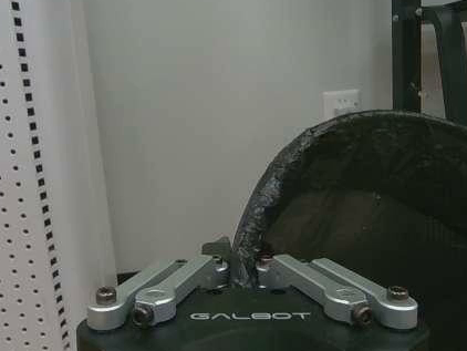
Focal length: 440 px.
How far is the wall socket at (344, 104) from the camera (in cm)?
101.4
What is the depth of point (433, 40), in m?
0.978
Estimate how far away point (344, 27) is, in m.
0.950
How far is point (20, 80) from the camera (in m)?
0.390
